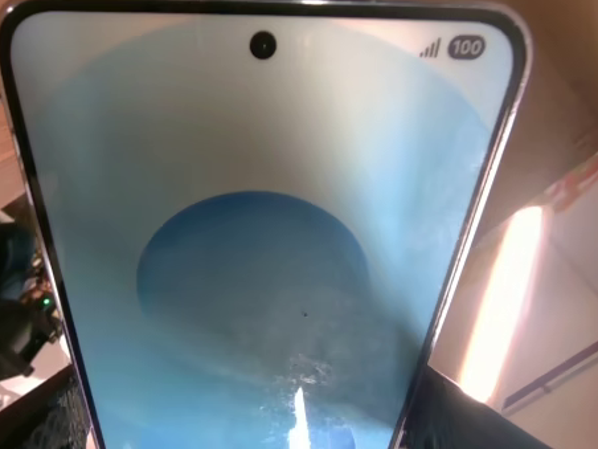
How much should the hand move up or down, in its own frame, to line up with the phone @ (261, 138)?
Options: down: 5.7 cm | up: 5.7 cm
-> up: 5.7 cm
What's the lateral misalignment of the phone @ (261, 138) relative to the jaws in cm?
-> right: 0.3 cm
